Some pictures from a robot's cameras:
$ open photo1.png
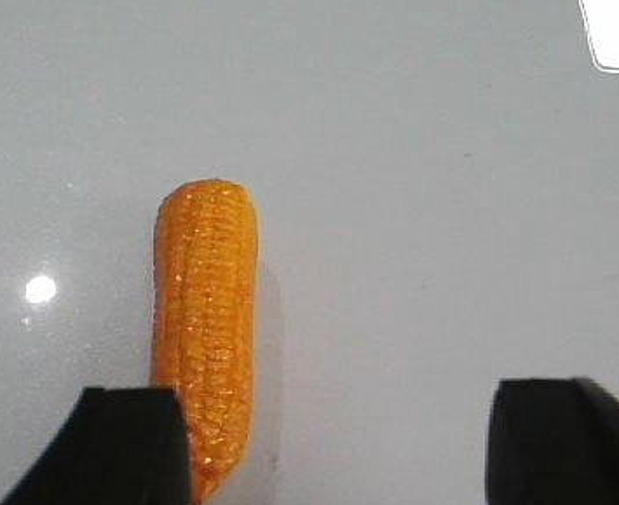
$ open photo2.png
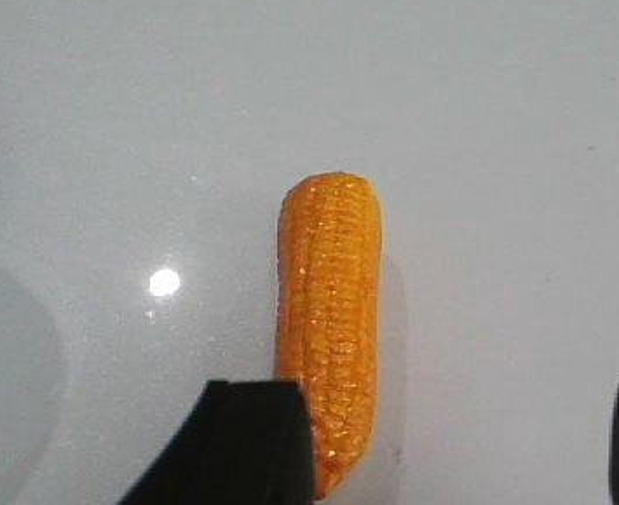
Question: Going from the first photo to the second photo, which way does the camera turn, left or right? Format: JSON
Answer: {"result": "left"}

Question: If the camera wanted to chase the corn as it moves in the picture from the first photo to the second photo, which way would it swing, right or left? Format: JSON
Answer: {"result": "right"}

